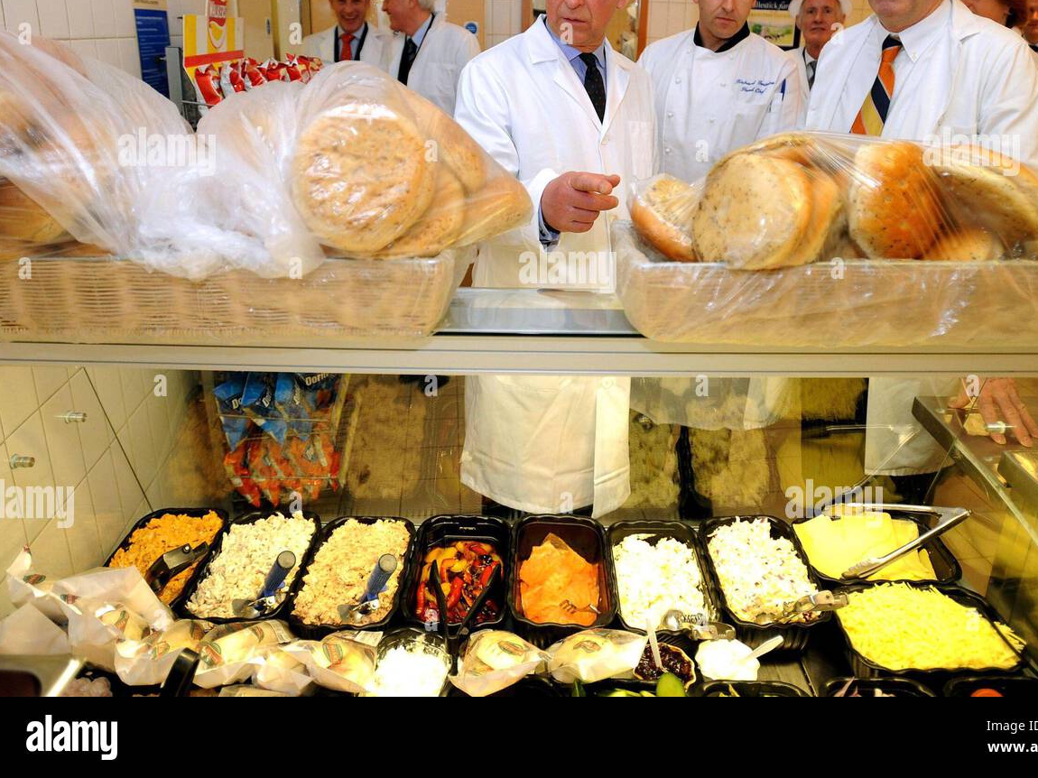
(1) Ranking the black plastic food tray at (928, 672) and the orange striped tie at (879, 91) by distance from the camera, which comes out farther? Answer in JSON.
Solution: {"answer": "orange striped tie"}
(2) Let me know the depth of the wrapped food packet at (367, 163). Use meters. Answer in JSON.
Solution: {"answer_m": 1.049}
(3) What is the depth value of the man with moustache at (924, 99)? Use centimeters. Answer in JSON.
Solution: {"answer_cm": 195.0}
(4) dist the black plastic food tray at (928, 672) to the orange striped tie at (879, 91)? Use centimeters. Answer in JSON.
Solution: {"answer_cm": 118.0}
